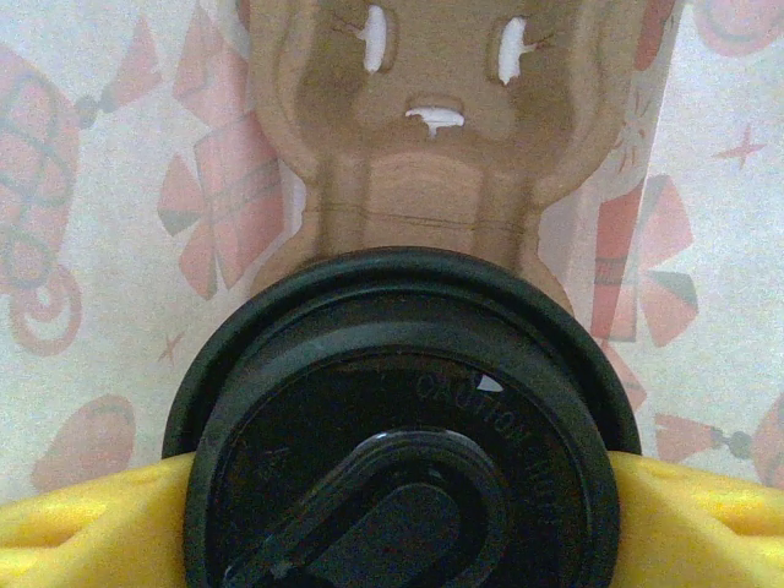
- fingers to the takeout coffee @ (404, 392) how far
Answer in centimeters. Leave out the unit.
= 2.7
